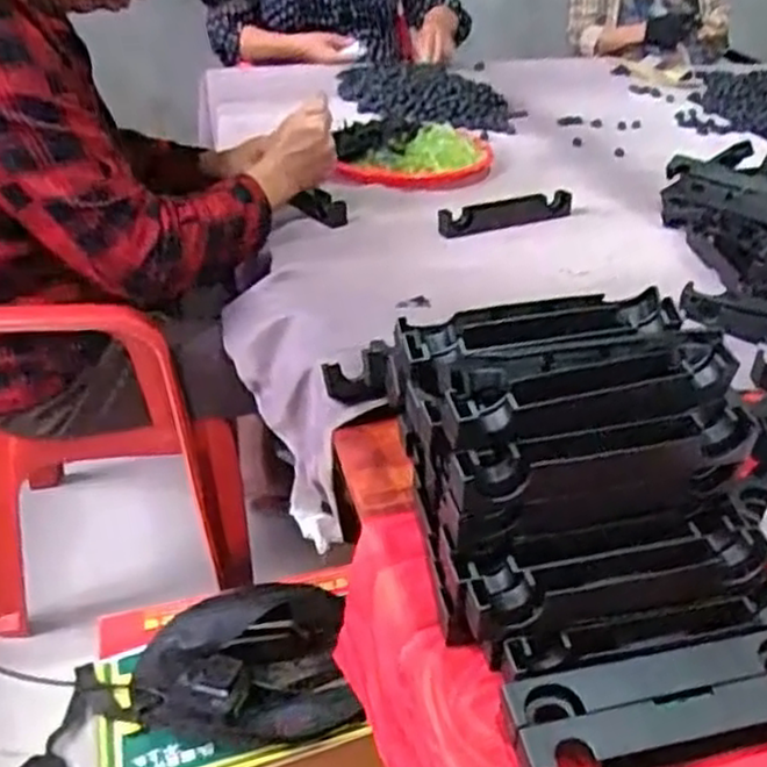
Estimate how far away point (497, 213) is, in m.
1.091
